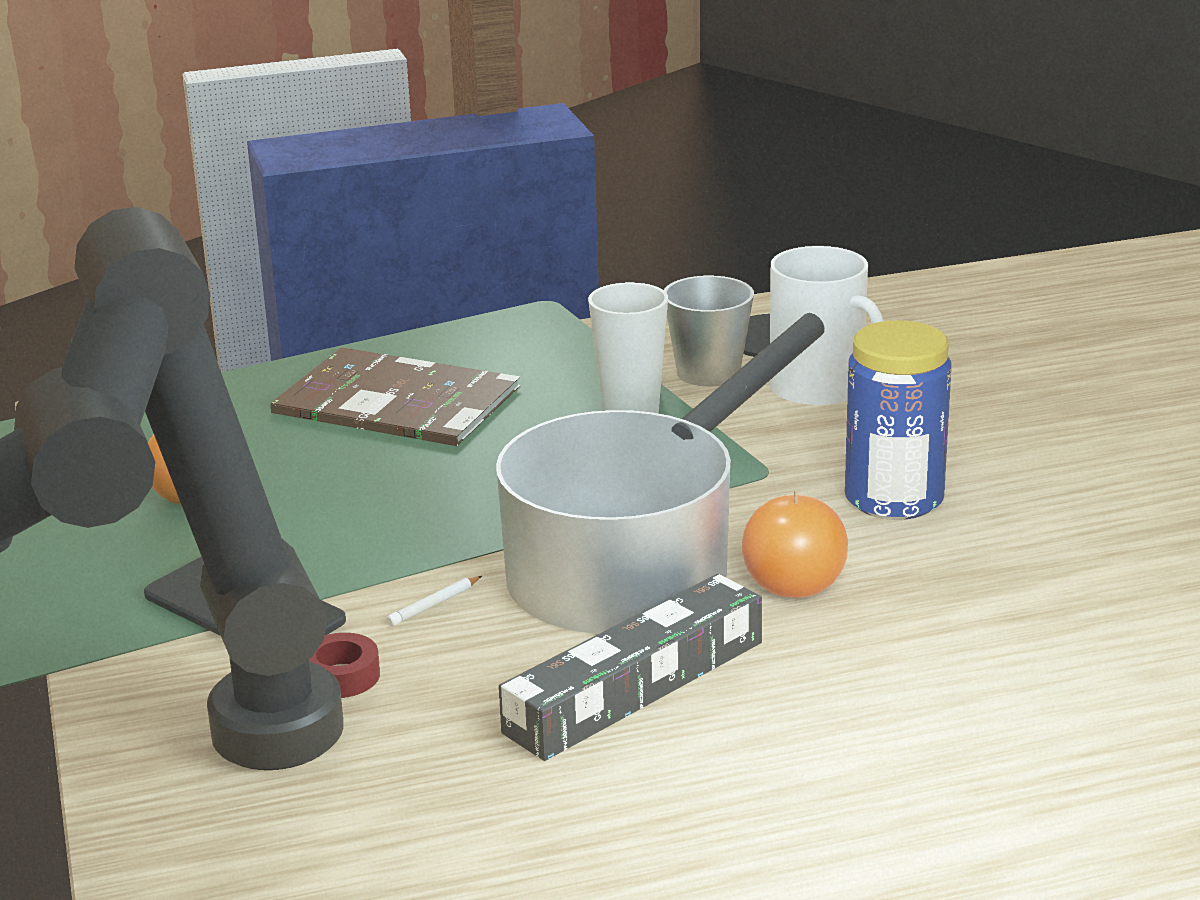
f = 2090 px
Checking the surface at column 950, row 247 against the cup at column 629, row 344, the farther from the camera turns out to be the surface at column 950, row 247.
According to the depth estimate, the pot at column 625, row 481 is 1.6 m from the camera.
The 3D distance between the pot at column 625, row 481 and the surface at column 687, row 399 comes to 0.2 m.
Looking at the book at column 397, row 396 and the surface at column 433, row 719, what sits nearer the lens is the surface at column 433, row 719.
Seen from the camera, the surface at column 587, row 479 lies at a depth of 1.6 m.
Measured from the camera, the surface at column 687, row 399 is 1.8 m away.
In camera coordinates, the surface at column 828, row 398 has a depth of 1.8 m.
